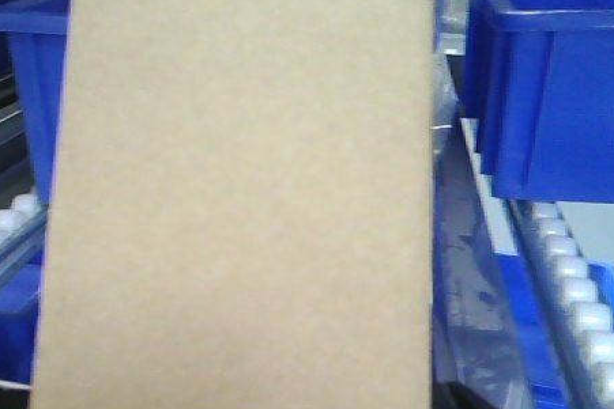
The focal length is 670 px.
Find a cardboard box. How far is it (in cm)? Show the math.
Position in the image: (228, 269)
Edges: (45, 267), (430, 270)
Apparent span = √((430 - 45)² + (270 - 267)²) = 385 px
True span ≈ 5.0 cm
Depth = focal length × true span / apparent span = 670 × 5.0 / 385 = 8.7 cm
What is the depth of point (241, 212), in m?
0.09
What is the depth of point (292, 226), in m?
0.09
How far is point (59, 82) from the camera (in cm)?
55.6
